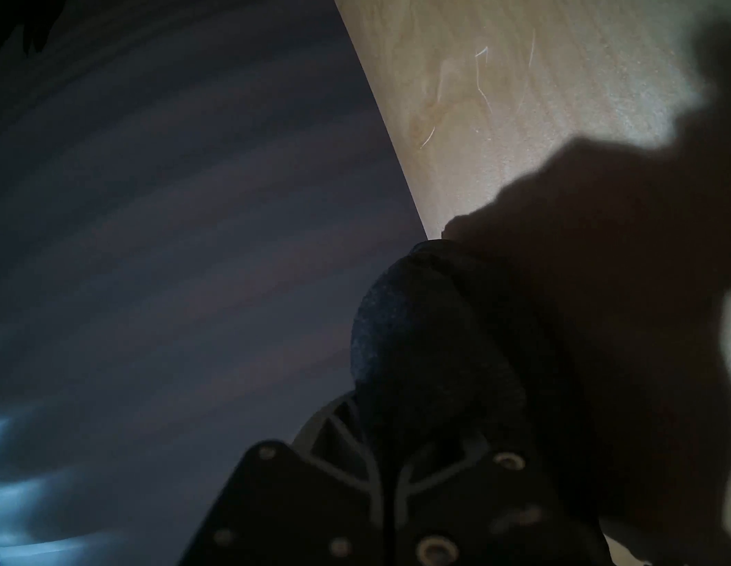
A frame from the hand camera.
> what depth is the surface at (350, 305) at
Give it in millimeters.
Somewhere near 850 mm.
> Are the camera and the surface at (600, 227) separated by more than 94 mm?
Yep.
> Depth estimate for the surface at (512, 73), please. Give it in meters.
That's 0.148 m.
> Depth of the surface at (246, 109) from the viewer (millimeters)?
About 778 mm from the camera.
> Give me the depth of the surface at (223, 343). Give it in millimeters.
I'd say 813 mm.
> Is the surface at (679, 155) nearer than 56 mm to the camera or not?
Nope.
